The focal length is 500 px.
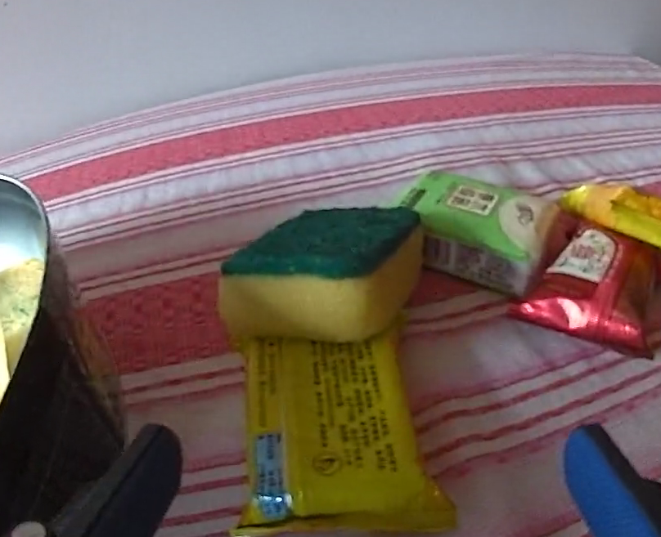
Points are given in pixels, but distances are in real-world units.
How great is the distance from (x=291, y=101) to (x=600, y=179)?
23.6cm

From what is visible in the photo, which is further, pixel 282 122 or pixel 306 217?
pixel 282 122

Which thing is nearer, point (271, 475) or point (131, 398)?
point (271, 475)

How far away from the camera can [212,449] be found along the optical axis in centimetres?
15.2

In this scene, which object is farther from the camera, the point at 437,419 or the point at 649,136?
the point at 649,136

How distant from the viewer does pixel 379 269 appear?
0.146 meters

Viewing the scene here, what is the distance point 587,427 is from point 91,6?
1.444 feet

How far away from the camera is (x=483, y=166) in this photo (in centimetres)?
27.6

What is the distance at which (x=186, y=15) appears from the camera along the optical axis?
0.375 metres

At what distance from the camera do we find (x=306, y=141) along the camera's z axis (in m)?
0.321

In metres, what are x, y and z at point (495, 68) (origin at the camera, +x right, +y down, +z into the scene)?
(0.153, -0.193, 0.431)

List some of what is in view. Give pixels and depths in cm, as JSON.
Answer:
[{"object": "green tissue pack", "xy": [483, 230], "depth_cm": 18.9}, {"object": "red packet", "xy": [590, 289], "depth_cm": 16.4}, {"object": "gold snack packet", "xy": [645, 218], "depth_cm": 16.2}, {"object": "long yellow packet", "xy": [334, 436], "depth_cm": 13.1}, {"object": "green-topped yellow sponge", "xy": [320, 270], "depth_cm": 14.3}, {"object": "metal tin", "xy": [58, 305], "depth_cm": 11.4}]

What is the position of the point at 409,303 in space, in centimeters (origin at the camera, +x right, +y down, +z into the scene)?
(3.1, 1.4, 19.6)

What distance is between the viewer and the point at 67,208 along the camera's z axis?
28.5cm

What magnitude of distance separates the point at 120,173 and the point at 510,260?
0.837 ft

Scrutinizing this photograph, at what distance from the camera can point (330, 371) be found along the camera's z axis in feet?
0.496

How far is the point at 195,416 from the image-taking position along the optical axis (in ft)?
0.534

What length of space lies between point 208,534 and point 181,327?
3.55 inches
